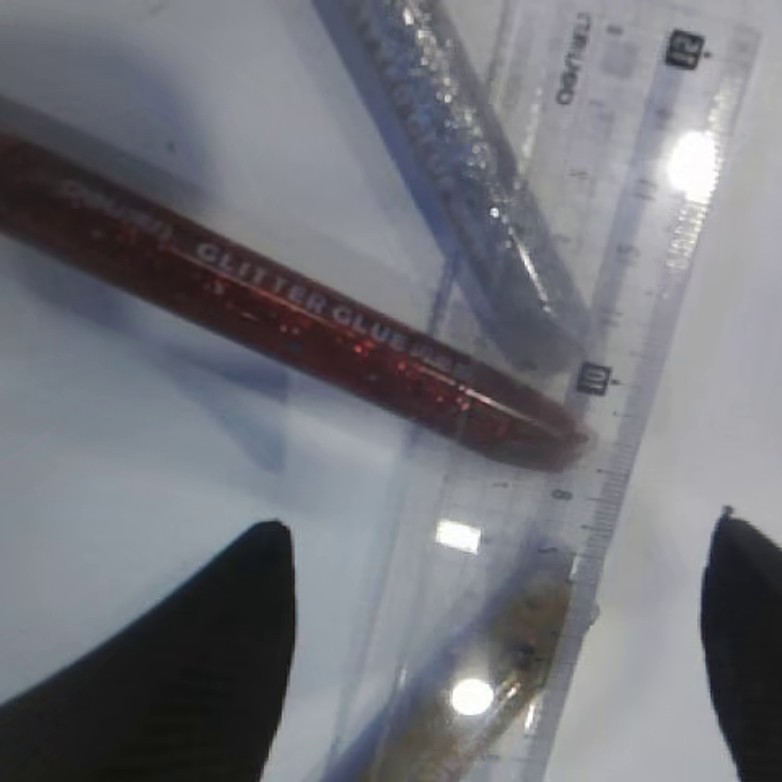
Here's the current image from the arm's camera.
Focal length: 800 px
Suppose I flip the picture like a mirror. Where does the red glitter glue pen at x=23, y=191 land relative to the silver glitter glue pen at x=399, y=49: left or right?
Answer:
right
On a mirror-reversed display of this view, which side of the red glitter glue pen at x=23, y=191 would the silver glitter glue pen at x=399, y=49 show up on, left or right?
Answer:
left
